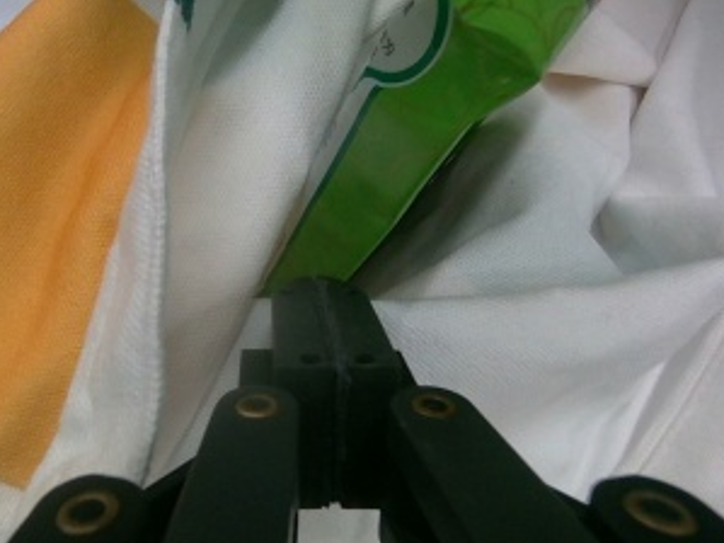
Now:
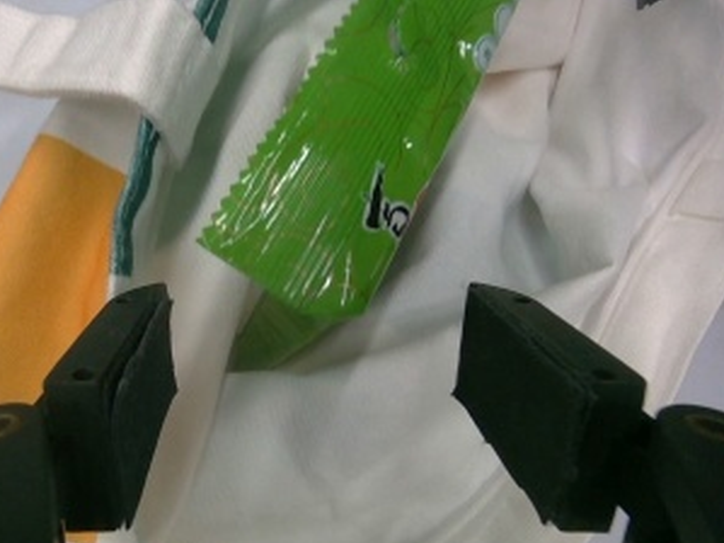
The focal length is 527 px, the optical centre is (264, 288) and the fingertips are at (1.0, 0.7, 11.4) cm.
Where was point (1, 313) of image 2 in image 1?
out of view
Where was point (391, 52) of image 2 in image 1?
out of view
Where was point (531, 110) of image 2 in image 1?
[613, 122]
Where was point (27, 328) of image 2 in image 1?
[7, 180]
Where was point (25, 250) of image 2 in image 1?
[29, 81]
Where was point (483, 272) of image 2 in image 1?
[586, 248]
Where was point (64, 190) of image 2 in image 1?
[94, 27]
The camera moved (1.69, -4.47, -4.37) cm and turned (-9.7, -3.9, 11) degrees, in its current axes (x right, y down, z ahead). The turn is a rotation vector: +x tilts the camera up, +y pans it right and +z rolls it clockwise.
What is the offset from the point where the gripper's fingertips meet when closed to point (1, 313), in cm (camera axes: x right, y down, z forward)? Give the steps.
In image 1: out of view, so can't triangulate
Depth ≈ 15.7 cm
Right of the camera = (x - centre x) * depth / focal length = (1 - 264) * 15.7 / 527 = -7.8 cm
Down from the camera = (y - centre y) * depth / focal length = (313 - 288) * 15.7 / 527 = 0.7 cm
Offset = (right, down, depth) - fingertips = (-7.8, 0.7, 15.7) - (1.0, 0.7, 11.4) = (-8.8, 0.0, 4.3) cm
Would the fingertips close on that exact spot? no
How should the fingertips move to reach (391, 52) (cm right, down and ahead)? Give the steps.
In image 1: out of view, so can't triangulate
Depth ≈ 13.2 cm
Right of the camera = (x - centre x) * depth / focal length = (391 - 264) * 13.2 / 527 = 3.2 cm
Down from the camera = (y - centre y) * depth / focal length = (52 - 288) * 13.2 / 527 = -5.9 cm
Offset = (right, down, depth) - fingertips = (3.2, -5.9, 13.2) - (1.0, 0.7, 11.4) = (2.2, -6.6, 1.8) cm
Would the fingertips close on that exact spot? no
